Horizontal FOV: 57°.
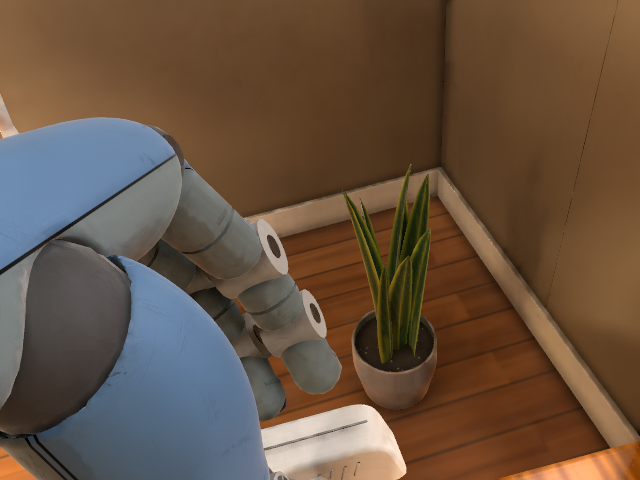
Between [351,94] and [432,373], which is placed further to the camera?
[351,94]

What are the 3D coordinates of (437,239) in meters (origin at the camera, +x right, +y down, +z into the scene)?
(0.275, -0.001, 1.369)

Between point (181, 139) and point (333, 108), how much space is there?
326 mm

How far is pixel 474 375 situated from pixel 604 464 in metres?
0.604

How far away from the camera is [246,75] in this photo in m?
1.150

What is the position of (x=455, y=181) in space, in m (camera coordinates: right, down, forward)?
(0.317, -0.137, 1.367)

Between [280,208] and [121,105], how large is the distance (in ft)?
1.413

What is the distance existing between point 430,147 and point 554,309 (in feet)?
1.657

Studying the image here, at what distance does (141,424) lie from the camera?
0.113 meters

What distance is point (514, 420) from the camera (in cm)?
102.3

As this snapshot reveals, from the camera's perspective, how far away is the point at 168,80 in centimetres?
111.6

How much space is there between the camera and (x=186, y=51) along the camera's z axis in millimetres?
1089

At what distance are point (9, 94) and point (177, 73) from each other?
30.0 cm

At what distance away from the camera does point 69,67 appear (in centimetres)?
105.3

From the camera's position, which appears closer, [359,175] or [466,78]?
[466,78]

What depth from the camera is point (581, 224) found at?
0.899 meters

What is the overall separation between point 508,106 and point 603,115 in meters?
0.260

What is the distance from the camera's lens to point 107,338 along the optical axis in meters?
0.110

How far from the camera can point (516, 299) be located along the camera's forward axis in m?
1.177

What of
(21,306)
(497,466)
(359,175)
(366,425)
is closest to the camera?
(21,306)

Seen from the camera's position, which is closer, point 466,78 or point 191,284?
point 191,284

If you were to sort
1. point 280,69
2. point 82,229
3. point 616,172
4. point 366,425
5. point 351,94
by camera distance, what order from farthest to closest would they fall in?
point 351,94 → point 280,69 → point 616,172 → point 366,425 → point 82,229

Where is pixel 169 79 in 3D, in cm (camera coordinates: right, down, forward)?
(-28.7, -30.6, 111.5)
